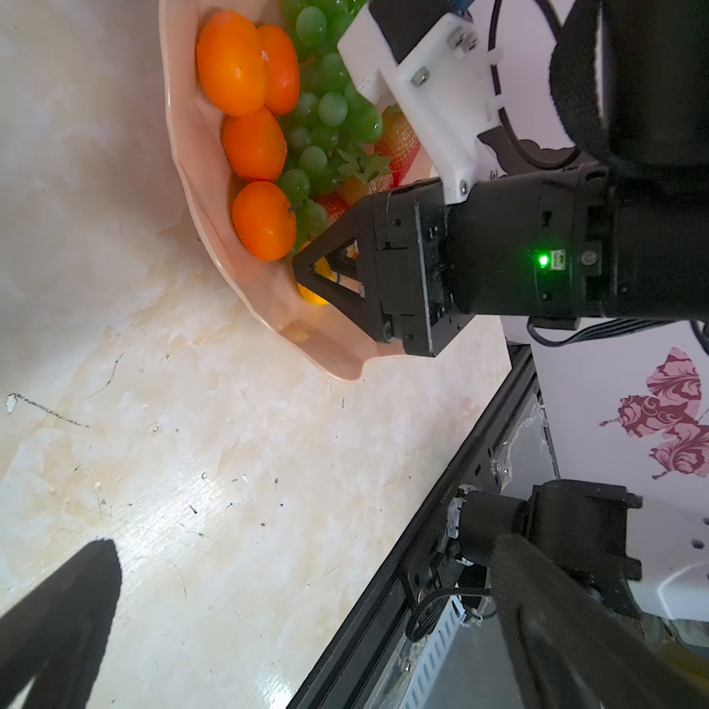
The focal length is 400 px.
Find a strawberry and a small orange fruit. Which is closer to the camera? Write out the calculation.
Strawberry: at (400, 143), depth ≈ 27.9 cm
Small orange fruit: at (262, 208), depth ≈ 22.4 cm
Compare the depths: 22.4 < 27.9
Closer to the camera: small orange fruit
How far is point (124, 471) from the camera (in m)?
0.197
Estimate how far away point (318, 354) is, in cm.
21.5
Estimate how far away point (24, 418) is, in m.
0.170
